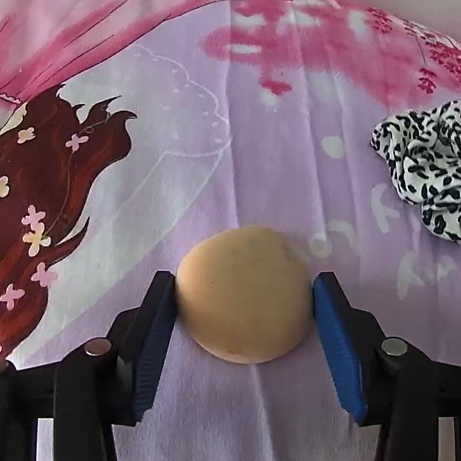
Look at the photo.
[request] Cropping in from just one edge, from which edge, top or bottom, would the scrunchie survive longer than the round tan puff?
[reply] bottom
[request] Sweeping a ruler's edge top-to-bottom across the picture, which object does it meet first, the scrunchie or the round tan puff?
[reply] the scrunchie
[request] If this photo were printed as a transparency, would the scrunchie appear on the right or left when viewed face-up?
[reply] right
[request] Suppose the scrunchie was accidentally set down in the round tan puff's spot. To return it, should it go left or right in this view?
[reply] right
